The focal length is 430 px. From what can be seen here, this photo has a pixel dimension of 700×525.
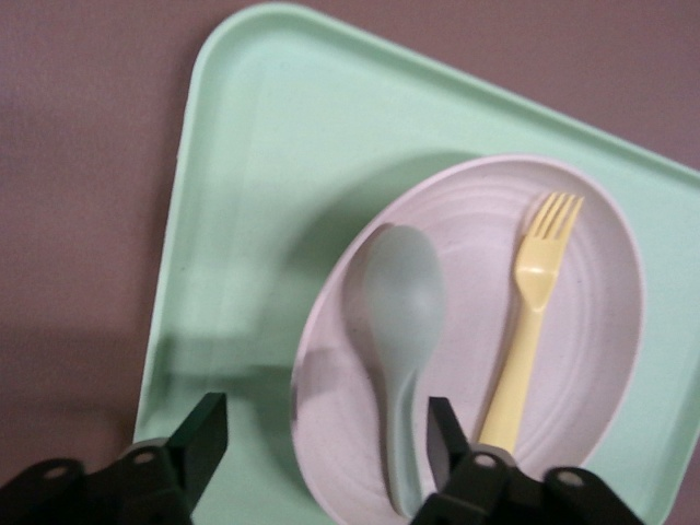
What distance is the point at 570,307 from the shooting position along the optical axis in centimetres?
23.2

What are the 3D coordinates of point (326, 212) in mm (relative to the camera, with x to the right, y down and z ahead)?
(-11, -23, 176)

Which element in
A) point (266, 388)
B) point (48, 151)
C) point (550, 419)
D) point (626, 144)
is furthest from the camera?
point (550, 419)

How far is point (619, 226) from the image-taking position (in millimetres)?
208

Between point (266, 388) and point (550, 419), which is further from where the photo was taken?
point (550, 419)

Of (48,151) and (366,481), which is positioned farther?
(366,481)

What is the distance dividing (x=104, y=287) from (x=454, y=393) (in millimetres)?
165

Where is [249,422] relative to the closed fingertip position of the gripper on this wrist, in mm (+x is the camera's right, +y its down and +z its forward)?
(-35, 5, 19)

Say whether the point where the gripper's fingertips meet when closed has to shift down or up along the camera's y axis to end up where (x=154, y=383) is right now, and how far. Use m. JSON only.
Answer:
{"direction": "up", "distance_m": 0.019}

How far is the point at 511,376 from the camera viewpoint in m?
0.224

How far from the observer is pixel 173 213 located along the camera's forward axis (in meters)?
0.144

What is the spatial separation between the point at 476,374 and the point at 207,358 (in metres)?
0.133

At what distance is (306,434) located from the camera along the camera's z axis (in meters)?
0.178

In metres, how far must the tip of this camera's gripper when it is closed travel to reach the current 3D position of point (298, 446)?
0.013

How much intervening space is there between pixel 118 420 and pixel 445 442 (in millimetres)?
128

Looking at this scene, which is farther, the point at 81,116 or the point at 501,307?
the point at 501,307

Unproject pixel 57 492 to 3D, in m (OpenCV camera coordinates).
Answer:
(-0.069, 0.053, 0.098)

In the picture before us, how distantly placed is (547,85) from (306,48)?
0.405 feet

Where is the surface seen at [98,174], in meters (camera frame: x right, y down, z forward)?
(-0.089, -0.032, 0.146)

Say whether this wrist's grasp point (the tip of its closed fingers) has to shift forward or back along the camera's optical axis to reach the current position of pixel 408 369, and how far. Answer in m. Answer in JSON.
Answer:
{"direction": "forward", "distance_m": 0.029}

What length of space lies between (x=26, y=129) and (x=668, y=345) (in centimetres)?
37.1

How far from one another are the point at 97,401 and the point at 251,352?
0.060 metres

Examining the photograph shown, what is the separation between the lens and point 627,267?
220 mm

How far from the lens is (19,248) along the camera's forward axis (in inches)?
5.61

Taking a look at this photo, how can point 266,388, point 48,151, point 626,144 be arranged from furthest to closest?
point 626,144
point 266,388
point 48,151

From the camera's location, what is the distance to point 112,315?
15.8 centimetres

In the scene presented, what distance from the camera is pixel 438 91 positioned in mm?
182
